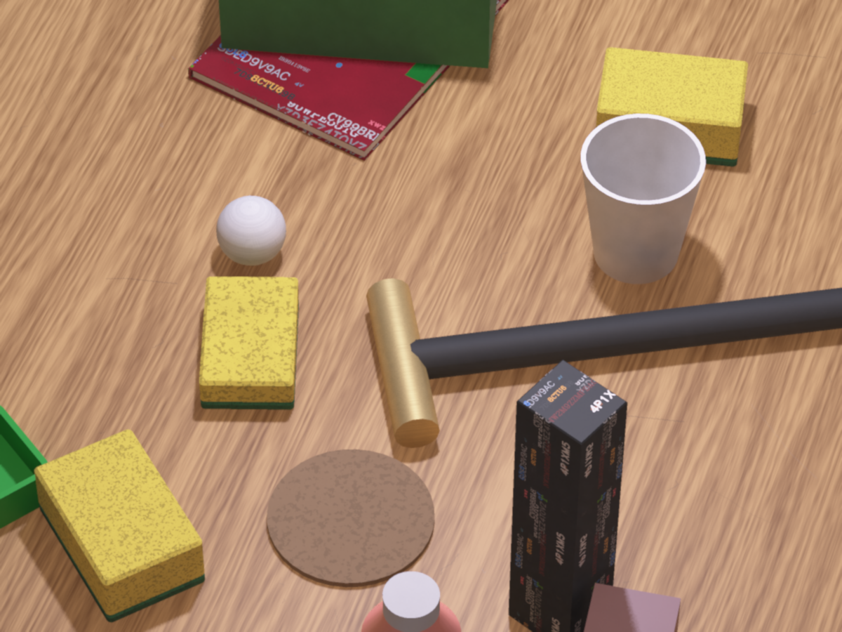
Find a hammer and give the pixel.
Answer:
(563, 341)

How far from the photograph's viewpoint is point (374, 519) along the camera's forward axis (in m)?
1.893

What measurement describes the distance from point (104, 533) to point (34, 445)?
0.285ft

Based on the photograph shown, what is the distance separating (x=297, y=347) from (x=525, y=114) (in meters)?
0.241

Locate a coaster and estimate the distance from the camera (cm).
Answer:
[351, 517], 189.3 cm

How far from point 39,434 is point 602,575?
356 mm

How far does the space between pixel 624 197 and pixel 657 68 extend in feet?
0.533

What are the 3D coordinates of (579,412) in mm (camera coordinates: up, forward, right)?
(-50, 1703, 82)

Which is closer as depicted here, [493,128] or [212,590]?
[212,590]

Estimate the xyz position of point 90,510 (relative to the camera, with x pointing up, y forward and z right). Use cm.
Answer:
(-10.9, 185.3, -18.6)

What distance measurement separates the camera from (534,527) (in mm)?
1774

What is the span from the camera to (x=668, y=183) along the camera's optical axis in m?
2.016

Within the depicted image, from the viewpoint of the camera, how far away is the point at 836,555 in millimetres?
1882

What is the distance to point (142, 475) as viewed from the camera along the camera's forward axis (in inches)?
73.62

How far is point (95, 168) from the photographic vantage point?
207.8 centimetres

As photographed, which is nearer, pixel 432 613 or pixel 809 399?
pixel 432 613

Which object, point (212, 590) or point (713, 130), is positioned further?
point (713, 130)

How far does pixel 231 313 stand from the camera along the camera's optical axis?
1.967 metres

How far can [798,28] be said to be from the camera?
7.094 feet
